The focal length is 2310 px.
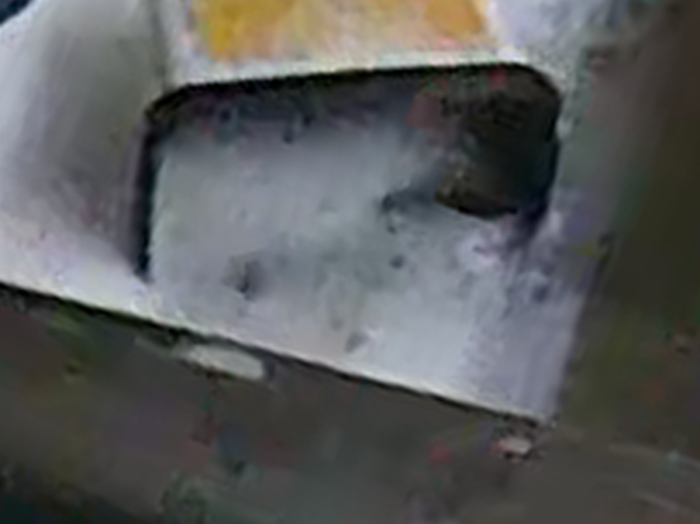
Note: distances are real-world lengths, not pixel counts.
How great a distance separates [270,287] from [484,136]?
0.12 metres

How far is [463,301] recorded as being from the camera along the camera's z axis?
3.496ft

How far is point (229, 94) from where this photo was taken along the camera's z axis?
1039 mm

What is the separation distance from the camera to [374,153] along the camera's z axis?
1054mm

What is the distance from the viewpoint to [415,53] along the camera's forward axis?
3.433ft

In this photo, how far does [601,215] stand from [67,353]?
0.45 meters

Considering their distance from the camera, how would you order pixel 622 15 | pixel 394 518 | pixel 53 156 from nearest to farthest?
pixel 394 518
pixel 53 156
pixel 622 15

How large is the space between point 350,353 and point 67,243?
140mm

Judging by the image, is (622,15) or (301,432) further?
(622,15)

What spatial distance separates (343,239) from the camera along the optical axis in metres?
1.06

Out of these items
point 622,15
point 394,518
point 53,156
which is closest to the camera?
point 394,518

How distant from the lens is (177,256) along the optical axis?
1.05 metres

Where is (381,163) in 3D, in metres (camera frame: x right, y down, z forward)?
(0.014, -0.045, 1.059)

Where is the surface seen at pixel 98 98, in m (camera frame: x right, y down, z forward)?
(-0.112, -0.073, 1.034)

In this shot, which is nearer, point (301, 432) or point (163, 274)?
point (301, 432)

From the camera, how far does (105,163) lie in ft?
3.41

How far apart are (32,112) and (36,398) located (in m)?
0.39

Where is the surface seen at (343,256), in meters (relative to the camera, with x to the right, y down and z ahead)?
(-0.003, -0.002, 1.059)

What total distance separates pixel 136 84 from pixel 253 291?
10.9cm

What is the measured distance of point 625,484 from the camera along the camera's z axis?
0.66 metres

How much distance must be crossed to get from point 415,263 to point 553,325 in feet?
0.23

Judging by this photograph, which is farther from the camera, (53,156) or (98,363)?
(53,156)

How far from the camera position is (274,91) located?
1.04 meters
